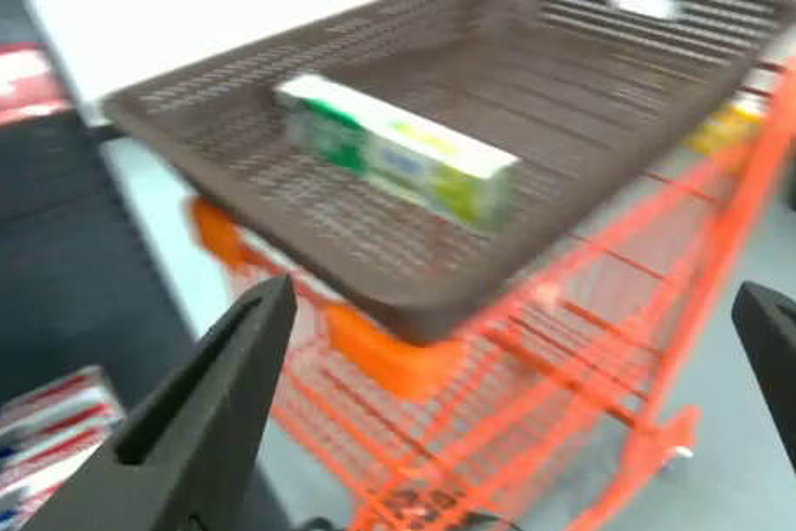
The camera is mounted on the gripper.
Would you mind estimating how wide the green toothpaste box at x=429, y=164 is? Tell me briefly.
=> The span of the green toothpaste box at x=429, y=164 from edge to edge is 0.058 m.
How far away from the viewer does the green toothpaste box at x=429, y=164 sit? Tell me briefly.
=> Along the camera's viewing axis, the green toothpaste box at x=429, y=164 is 0.399 m out.
